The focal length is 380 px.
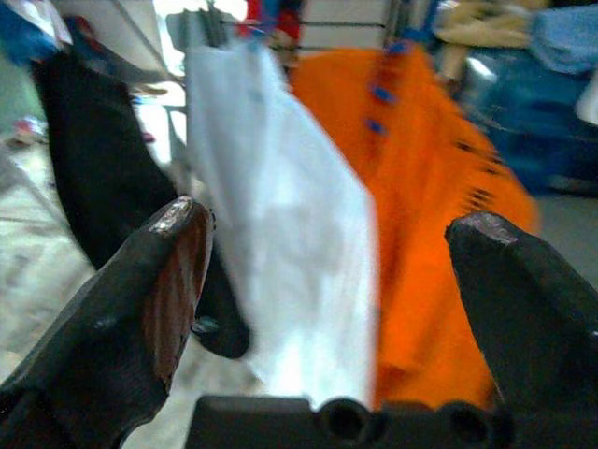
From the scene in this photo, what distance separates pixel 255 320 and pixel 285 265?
0.124 m

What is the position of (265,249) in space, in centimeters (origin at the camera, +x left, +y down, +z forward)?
(4.4, 4.0, 49.4)

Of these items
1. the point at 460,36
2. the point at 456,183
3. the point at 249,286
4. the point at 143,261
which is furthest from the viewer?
the point at 460,36

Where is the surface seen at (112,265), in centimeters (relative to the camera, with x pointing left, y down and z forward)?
(3.3, 0.8, 6.7)

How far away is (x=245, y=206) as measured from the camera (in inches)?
19.40

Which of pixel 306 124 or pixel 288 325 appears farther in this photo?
pixel 288 325

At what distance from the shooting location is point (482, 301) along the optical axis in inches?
3.33

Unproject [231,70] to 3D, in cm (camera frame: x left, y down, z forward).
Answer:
(7.8, -17.0, 43.4)

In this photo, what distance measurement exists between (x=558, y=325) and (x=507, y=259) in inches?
0.62

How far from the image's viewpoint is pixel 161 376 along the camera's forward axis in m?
0.069

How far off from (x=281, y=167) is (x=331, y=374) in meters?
0.292

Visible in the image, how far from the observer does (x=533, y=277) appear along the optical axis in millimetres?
68

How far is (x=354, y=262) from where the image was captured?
40.5cm

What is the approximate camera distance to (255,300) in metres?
0.544

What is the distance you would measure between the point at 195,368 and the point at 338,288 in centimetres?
62.2

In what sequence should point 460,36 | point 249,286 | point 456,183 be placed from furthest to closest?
point 460,36
point 249,286
point 456,183

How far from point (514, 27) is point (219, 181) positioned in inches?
27.37

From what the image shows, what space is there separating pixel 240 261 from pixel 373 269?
203 mm

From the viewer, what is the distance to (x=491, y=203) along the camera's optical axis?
13.75 inches

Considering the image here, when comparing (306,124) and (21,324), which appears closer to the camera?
(306,124)

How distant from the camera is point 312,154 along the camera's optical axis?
382 mm

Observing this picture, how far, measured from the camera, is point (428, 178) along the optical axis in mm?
393

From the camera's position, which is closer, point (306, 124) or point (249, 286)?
point (306, 124)
